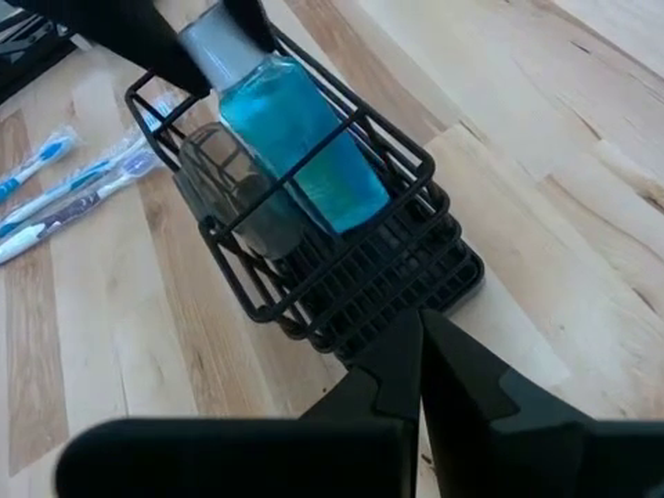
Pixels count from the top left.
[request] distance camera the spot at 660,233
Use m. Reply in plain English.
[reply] Along the camera's viewing axis, the spot at 660,233 is 0.188 m out.
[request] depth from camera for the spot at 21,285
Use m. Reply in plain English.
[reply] The distance from the camera to the spot at 21,285 is 0.369 m.
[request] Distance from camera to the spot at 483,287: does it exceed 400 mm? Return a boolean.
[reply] False
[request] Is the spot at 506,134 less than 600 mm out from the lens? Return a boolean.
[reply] True
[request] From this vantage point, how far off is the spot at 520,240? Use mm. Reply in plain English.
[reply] The spot at 520,240 appears at a camera distance of 215 mm.
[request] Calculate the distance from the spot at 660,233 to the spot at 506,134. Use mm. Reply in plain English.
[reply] The spot at 506,134 lies at a distance from the spot at 660,233 of about 93 mm.
